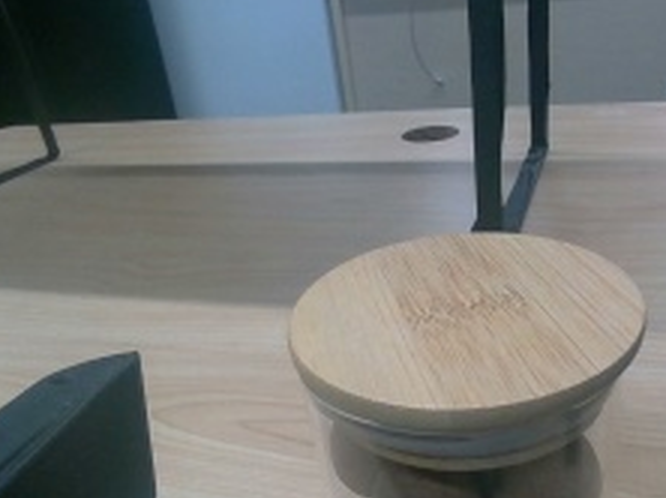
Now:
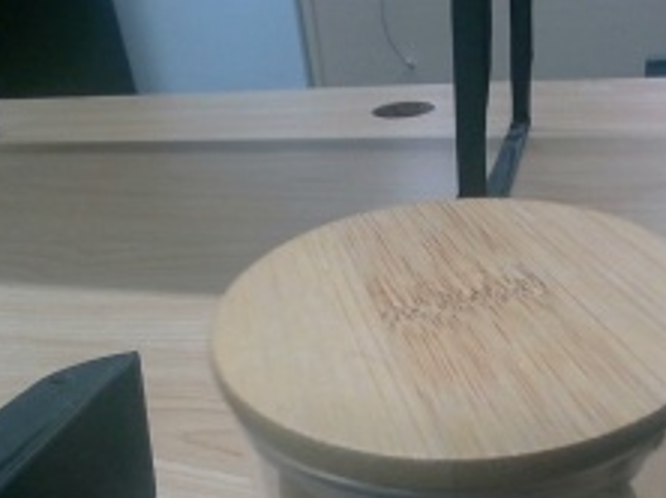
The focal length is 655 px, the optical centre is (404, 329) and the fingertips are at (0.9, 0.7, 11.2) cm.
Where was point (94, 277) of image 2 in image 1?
[155, 289]
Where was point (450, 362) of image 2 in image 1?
[453, 350]
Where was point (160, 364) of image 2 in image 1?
[216, 364]
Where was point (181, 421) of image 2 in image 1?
[238, 411]
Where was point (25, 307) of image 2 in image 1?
[98, 315]
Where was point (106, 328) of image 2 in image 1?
[170, 333]
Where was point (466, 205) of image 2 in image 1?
[473, 238]
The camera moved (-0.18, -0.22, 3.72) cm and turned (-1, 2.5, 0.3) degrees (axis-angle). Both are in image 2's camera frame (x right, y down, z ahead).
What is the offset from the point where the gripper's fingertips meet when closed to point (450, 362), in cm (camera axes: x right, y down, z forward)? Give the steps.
Same point in image 1: (453, 350)
Lens distortion: small
With the camera's turn undone = (453, 350) rotated by (1, -2.5, -0.3) degrees = (424, 338)
Disparity in x = 424 - 450 = -26 px
Pixels from centre = 424 - 404 = 20 px
Depth = (focal length * move right - pixels from centre * move ahead) / disparity = (655 * (-0.18) - 20 * 3.72) / (-26) = (-117.9 - 74.4) / (-26) = -192.3 / (-26) = 7.4 cm
Right of the camera = (x - centre x) * depth / focal length = (450 - 404) * 7.4 / 655 = 0.5 cm
Down from the camera = (y - centre y) * depth / focal length = (362 - 329) * 7.4 / 655 = 0.4 cm
Offset = (right, down, depth) - fingertips = (0.5, 0.4, 7.4) - (0.9, 0.7, 11.2) = (-0.4, -0.3, -3.8) cm
Would closing now pinch that exact spot? maybe
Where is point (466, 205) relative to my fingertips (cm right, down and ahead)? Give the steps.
Same point in image 1: (473, 238)
Lens distortion: small
With the camera's turn undone = (473, 238) rotated by (1, -2.5, -0.3) degrees = (444, 226)
Disparity in x = 444 - 466 = -22 px
Pixels from centre = 444 - 404 = 40 px
Depth = (focal length * move right - pixels from centre * move ahead) / disparity = (655 * (-0.18) - 40 * 3.72) / (-22) = (-117.9 - 148.8) / (-22) = -266.7 / (-22) = 12.1 cm
Right of the camera = (x - centre x) * depth / focal length = (466 - 404) * 12.1 / 655 = 1.1 cm
Down from the camera = (y - centre y) * depth / focal length = (205 - 329) * 12.1 / 655 = -2.3 cm
Offset = (right, down, depth) - fingertips = (1.1, -2.3, 12.1) - (0.9, 0.7, 11.2) = (0.2, -3.0, 0.9) cm
Would closing now pinch that exact spot? no
